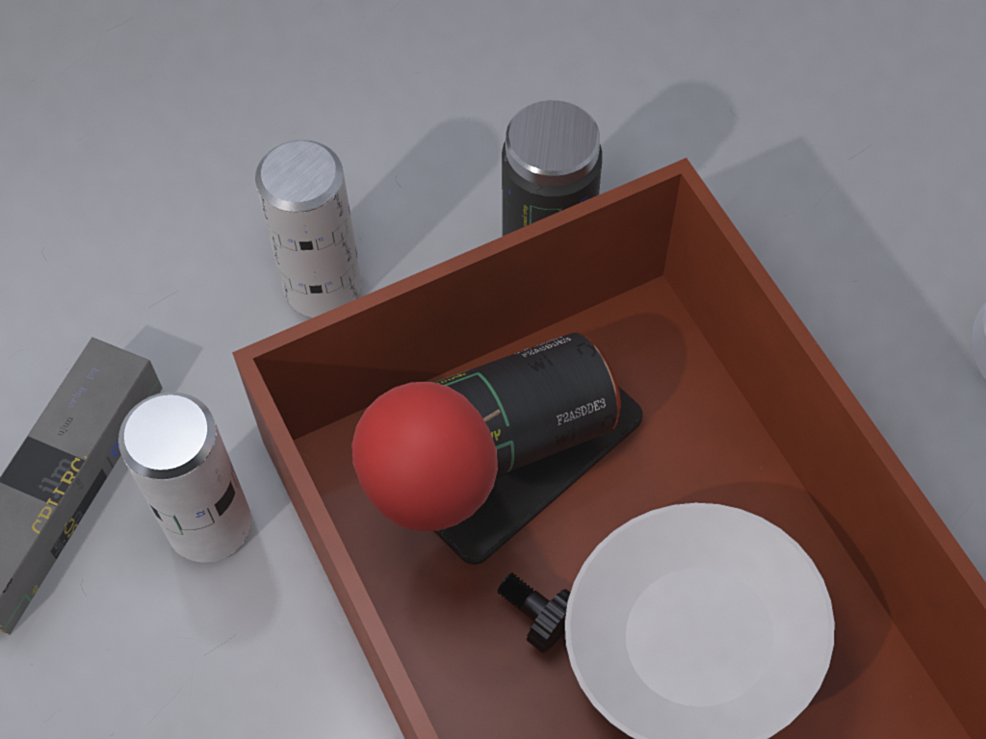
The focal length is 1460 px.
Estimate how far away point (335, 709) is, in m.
0.854
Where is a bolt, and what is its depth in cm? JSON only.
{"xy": [537, 611], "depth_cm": 85.1}
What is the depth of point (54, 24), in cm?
110.5
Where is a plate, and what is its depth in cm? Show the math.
Pixel: (699, 625)
Edge pixels: (565, 621), (833, 621)
Size in the image = 833 - 565 = 268 px
Real size ≈ 15.0 cm
Depth = focal length × real size / size in the image = 1460 × 15.0 / 268 = 81.7 cm
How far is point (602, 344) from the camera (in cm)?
96.5
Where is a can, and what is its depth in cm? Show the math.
Pixel: (309, 225)
Edge pixels: (270, 237), (351, 216)
Size in the image = √((351 - 270)² + (237 - 216)²) = 84 px
Real size ≈ 5.2 cm
Depth = focal length × real size / size in the image = 1460 × 5.2 / 84 = 90.4 cm
